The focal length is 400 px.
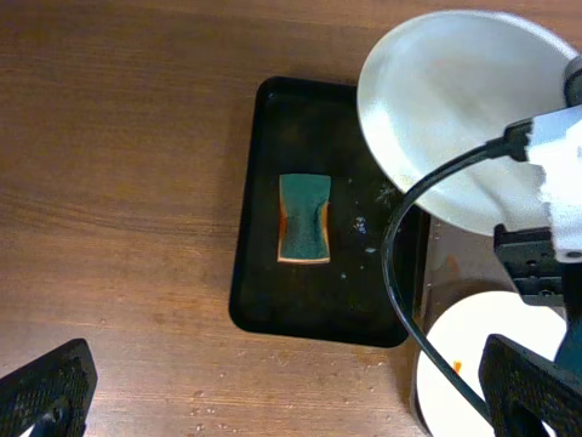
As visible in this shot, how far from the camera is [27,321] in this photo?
1.409 feet

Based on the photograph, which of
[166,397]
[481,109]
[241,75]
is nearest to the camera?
[481,109]

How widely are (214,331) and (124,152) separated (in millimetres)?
229

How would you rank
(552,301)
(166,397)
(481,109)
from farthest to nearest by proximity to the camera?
(166,397), (481,109), (552,301)

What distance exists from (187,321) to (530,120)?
0.385 metres

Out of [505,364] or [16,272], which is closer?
[505,364]

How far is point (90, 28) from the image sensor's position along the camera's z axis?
1.547 ft

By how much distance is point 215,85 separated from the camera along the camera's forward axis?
1.529ft

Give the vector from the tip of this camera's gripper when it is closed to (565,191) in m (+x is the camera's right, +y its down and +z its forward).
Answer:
(0.101, -0.044, 0.048)

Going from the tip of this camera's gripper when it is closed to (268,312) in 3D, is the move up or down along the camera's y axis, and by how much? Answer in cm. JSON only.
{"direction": "down", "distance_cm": 7.0}

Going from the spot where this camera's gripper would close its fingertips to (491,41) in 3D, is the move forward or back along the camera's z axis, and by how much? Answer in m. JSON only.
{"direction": "forward", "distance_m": 0.137}

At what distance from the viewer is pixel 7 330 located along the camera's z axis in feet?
1.404

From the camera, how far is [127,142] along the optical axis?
1.494 ft

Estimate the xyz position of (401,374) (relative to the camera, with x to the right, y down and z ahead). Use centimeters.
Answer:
(12.2, 17.2, 43.2)

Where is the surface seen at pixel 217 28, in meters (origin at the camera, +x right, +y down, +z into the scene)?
(-0.089, -0.229, 0.474)

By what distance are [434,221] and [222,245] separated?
243mm

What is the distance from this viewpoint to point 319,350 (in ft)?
1.420

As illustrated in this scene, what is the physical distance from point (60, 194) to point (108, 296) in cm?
13.0

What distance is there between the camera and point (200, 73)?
1.533 ft

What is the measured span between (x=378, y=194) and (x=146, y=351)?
31.2 cm

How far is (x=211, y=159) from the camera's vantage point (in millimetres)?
455

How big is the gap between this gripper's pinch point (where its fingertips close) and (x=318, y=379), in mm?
364

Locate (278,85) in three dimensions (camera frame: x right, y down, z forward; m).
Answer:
(-0.014, -0.150, 0.444)

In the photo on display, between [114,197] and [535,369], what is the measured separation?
45.0 cm

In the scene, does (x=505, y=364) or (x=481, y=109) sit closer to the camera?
(x=505, y=364)

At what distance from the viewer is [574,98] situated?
0.423 ft

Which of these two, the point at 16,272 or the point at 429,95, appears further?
the point at 16,272
